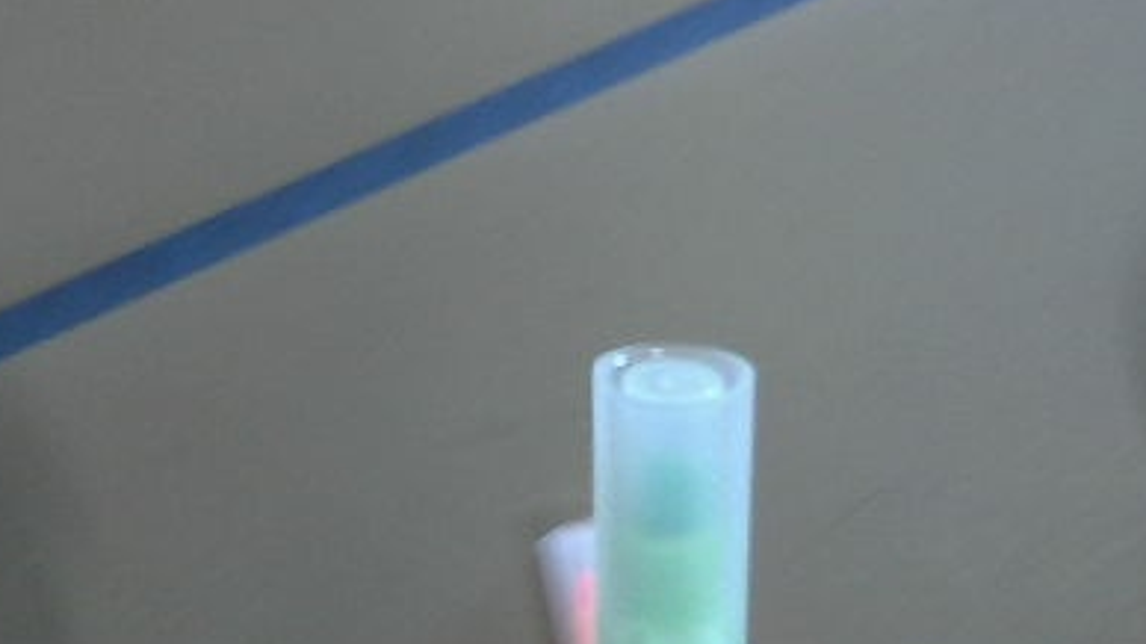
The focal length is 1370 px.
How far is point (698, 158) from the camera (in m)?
0.319
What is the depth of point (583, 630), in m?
0.293
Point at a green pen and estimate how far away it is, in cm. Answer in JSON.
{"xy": [671, 403], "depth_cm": 13.7}
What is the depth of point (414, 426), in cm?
29.9
